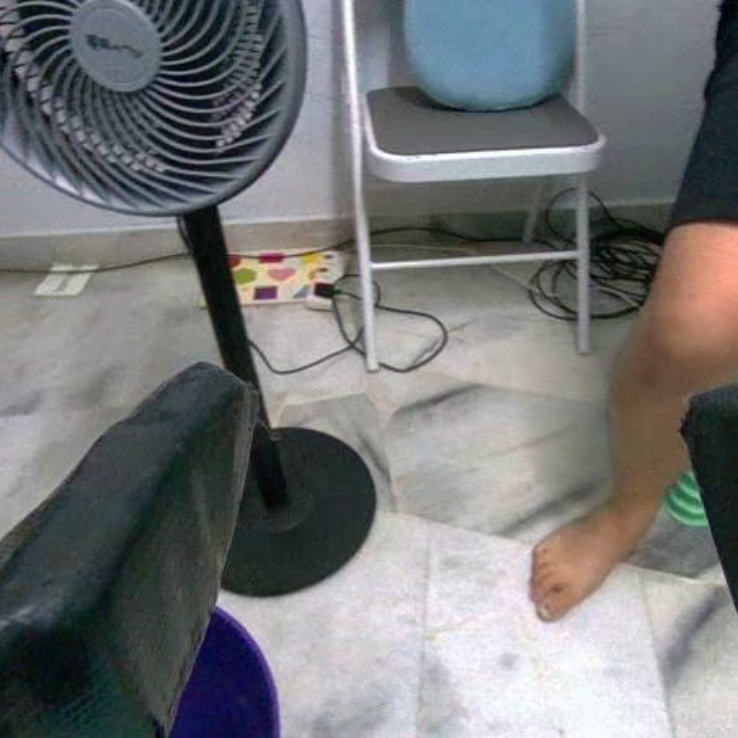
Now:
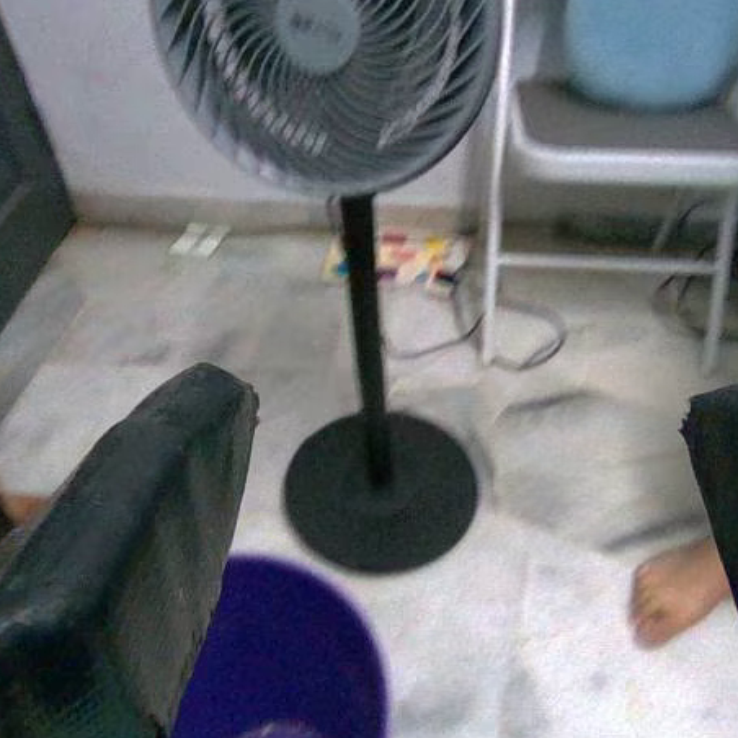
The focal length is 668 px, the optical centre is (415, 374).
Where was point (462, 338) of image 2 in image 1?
[347, 348]
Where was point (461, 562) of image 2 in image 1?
[365, 568]
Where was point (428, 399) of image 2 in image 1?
[319, 411]
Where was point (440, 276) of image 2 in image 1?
[320, 290]
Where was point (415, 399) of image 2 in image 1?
[305, 413]
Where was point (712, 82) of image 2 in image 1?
[549, 78]
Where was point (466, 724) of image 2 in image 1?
[384, 726]
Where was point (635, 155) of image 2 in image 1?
[484, 152]
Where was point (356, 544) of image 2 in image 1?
[256, 567]
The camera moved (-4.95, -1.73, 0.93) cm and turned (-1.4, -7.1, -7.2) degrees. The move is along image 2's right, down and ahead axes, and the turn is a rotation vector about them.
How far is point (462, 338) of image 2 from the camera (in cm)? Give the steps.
In image 1: (347, 348)
Lens distortion: small
Corrected for the turn = (347, 348) rotated by (1.4, 7.1, 7.2) degrees = (435, 329)
Disparity in x = 435 - 462 = -27 px
Pixels from centre = 435 - 415 = 20 px
Depth = (focal length * move right - pixels from centre * move ahead) / disparity = (668 * (-4.95) - 20 * 0.93) / (-27) = (-3306.6 - 18.6) / (-27) = -3325.2 / (-27) = 123.2 cm
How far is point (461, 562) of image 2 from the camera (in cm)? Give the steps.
In image 1: (365, 568)
Lens distortion: small
Corrected for the turn = (365, 568) rotated by (1.4, 7.1, 7.2) degrees = (425, 547)
Disparity in x = 425 - 461 = -36 px
Pixels from centre = 425 - 415 = 10 px
Depth = (focal length * move right - pixels from centre * move ahead) / disparity = (668 * (-4.95) - 10 * 0.93) / (-36) = (-3306.6 - 9.3) / (-36) = -3315.9 / (-36) = 92.1 cm
